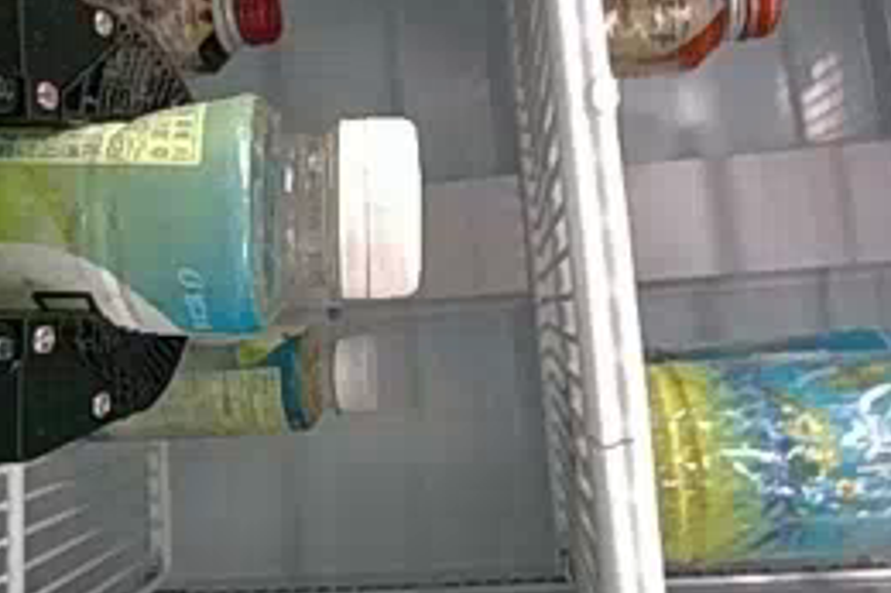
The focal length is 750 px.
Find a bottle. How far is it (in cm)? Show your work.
Location: (214, 224)
Endpoints: (114, 125), (114, 320)
Size in the image = 320 - 125 = 195 px
Actual size: about 4.0 cm
Depth = focal length * actual size / size in the image = 750 * 4.0 / 195 = 15.4 cm
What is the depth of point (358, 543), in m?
0.519
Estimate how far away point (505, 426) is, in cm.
52.1
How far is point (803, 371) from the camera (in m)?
0.245
